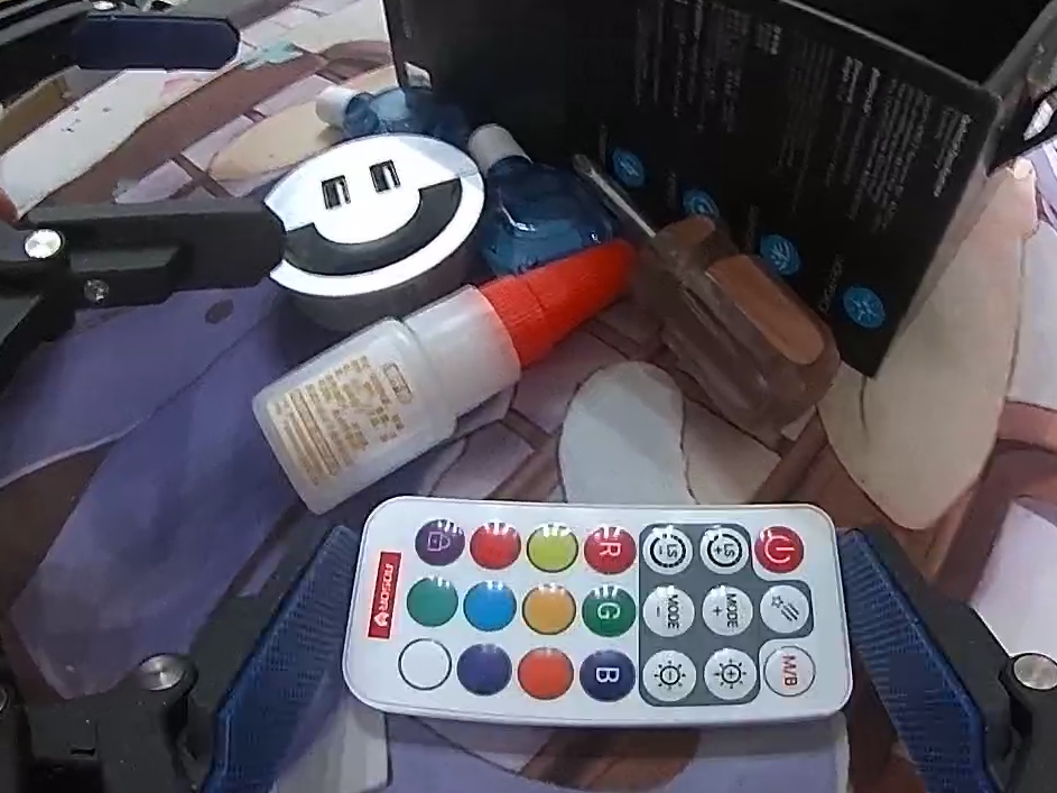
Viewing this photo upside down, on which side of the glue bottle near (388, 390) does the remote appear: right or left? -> left
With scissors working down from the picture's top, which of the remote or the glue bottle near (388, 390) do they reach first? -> the glue bottle
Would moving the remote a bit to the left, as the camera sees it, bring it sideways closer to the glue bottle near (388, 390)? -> yes
